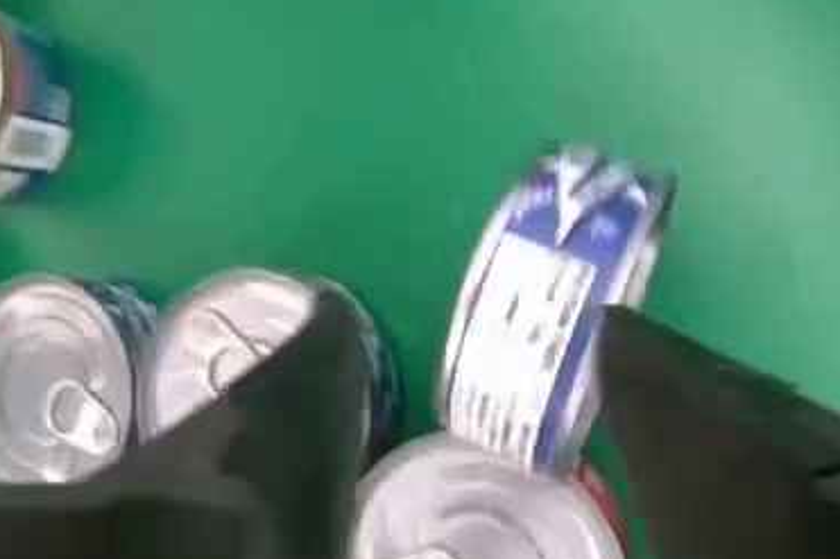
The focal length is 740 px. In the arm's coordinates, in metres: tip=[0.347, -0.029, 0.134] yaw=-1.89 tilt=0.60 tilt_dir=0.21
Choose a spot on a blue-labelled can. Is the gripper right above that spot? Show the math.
Blue-labelled can: pixel (562, 261)
Where the gripper would land: (548, 327)
Offset right in the picture ≈ 0.003 m
Offset up in the picture ≈ 0.014 m
Picture right, in the arm's axes = (cos(yaw), sin(yaw)) = (cos(-1.89), sin(-1.89)) = (-0.314, -0.949)
Picture up, in the arm's axes = (-sin(yaw), cos(yaw)) = (0.949, -0.314)
Move = offset right × picture right + offset up × picture up = 0.003 × (-0.314, -0.949) + 0.014 × (0.949, -0.314) = (0.012, -0.007) m
New position = tip + move = (0.347, -0.029) + (0.012, -0.007) = (0.359, -0.036) m
Length of the move = √(0.012² + (-0.007)²) = 0.014 m
Lined up (within 0.02 m)? 0.014 < 0.02, so yes
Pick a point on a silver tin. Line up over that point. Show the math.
Silver tin: pixel (39, 374)
Where the gripper would land: (548, 327)
Offset right in the picture ≈ -0.187 m
Offset up in the picture ≈ -0.018 m
Picture right, in the arm's axes = (cos(yaw), sin(yaw)) = (cos(-1.89), sin(-1.89)) = (-0.314, -0.949)
Picture up, in the arm's axes = (-sin(yaw), cos(yaw)) = (0.949, -0.314)
Move = offset right × picture right + offset up × picture up = -0.187 × (-0.314, -0.949) + (-0.018) × (0.949, -0.314) = (0.042, 0.183) m
New position = tip + move = (0.347, -0.029) + (0.042, 0.183) = (0.389, 0.154) m
Length of the move = √(0.042² + 0.183²) = 0.188 m
Lined up before moving (within 0.02 m)? 0.188 ≥ 0.02, so no
